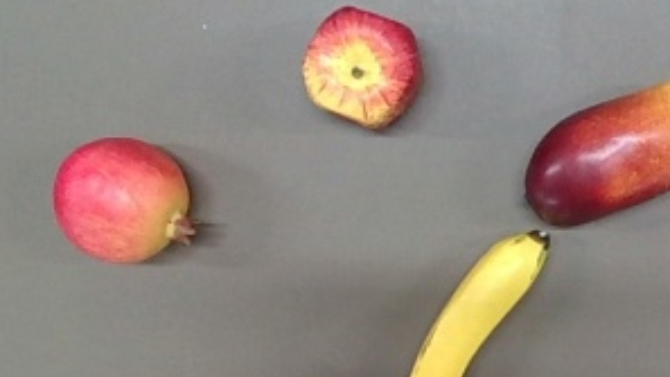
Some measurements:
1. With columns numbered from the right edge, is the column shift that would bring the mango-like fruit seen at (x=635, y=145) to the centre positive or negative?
positive
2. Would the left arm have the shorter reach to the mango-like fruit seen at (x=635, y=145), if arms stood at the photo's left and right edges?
no
